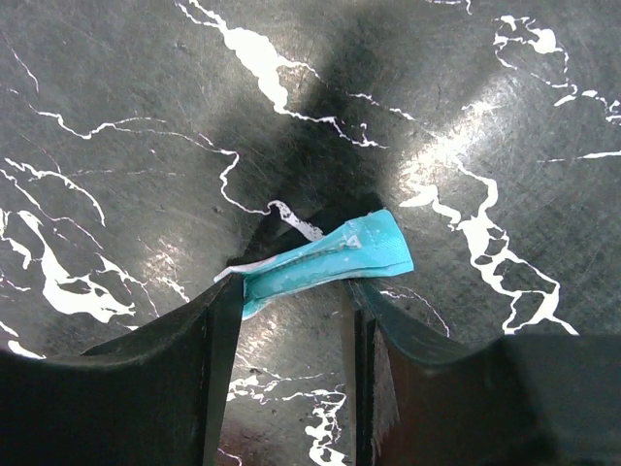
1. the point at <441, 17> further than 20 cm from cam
No.
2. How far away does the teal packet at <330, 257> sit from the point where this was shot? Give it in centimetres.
13.9 cm.
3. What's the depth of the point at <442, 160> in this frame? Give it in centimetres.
12.9 cm.
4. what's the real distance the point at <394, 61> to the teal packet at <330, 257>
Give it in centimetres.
6.8 cm.
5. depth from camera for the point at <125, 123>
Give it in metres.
0.130 m.
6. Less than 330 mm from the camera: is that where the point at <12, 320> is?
Yes.
